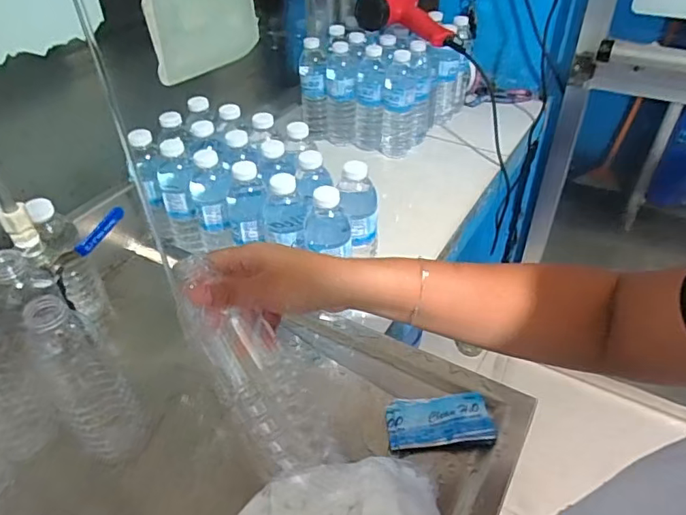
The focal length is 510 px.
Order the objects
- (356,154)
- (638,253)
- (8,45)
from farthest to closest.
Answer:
(638,253) > (356,154) > (8,45)

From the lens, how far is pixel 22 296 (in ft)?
1.58

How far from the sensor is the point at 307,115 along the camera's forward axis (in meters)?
1.08

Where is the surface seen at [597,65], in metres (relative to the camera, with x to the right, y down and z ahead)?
(0.522, -0.393, 1.049)

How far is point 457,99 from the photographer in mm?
1166

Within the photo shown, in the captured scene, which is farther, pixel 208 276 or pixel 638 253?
pixel 638 253

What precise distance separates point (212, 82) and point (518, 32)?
0.72 metres

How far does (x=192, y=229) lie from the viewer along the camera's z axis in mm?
749

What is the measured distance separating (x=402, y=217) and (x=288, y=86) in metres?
0.40

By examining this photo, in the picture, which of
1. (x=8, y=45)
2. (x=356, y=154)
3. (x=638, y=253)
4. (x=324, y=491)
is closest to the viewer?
(x=324, y=491)

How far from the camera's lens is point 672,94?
3.471ft

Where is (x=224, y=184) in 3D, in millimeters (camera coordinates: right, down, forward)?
(-169, -104, 735)

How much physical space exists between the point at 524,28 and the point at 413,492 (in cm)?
111.5

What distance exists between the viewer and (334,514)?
436 millimetres

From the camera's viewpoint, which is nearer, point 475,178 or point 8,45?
point 8,45

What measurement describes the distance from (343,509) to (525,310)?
0.23 meters

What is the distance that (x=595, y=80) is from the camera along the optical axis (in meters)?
1.09

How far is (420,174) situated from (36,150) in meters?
0.69

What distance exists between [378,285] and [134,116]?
1.835 ft

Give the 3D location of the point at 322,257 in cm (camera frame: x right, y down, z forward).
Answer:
(-1.6, 0.0, 39.2)

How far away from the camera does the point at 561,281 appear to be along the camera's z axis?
0.40 meters

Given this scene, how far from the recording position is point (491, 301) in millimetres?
394
